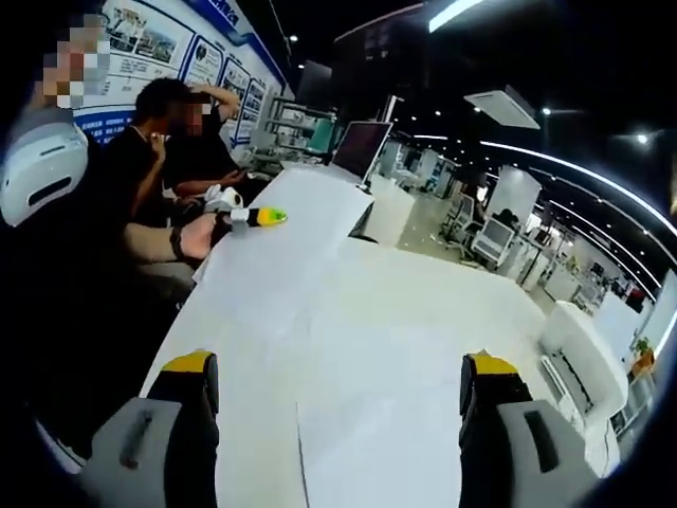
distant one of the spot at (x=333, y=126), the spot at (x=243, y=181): The spot at (x=333, y=126).
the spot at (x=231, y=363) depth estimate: 23.4 centimetres.
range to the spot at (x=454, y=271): 69.8 centimetres.
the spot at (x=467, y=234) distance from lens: 327.4 centimetres.
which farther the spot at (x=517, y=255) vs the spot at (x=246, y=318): The spot at (x=517, y=255).
